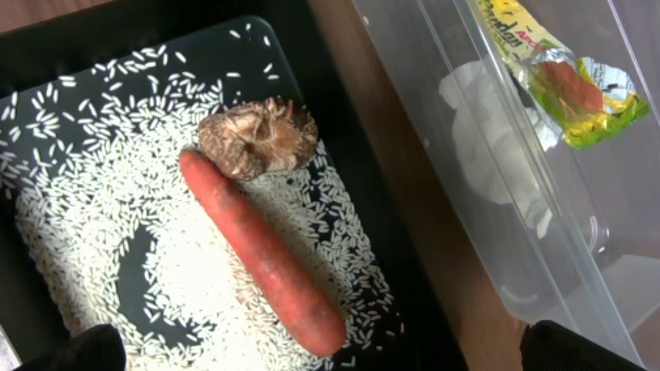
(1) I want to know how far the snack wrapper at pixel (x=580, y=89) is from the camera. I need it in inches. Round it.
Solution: 9 in.
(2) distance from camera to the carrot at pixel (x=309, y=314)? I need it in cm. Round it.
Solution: 22 cm.
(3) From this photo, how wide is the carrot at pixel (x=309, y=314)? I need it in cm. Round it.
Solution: 2 cm.
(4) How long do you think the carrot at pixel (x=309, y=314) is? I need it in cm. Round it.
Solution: 14 cm.
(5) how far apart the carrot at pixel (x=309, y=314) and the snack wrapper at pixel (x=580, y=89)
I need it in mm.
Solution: 192 mm.
